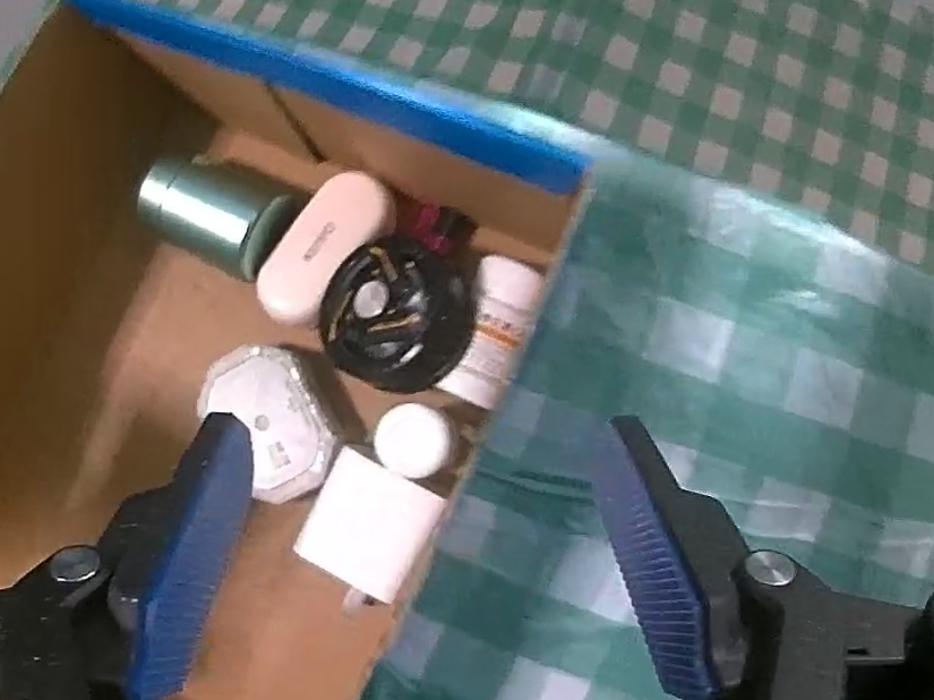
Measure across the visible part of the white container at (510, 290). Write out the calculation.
Physical size ≈ 5.8 cm
Opposite edges: (468, 401), (516, 262)
Size in pixels = sqrt((516 - 468)^2 + (401 - 262)^2) = 147 px
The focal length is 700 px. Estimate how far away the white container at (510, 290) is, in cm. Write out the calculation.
Depth = focal length * physical size / size in pixels = 700 * 5.8 / 147 = 27.6 cm
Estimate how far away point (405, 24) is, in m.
0.747
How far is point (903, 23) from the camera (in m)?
0.638
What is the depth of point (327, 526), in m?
0.264
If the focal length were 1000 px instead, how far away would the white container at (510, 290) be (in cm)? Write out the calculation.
Depth = focal length * physical size / size in pixels = 1000 * 5.8 / 147 = 39.5 cm
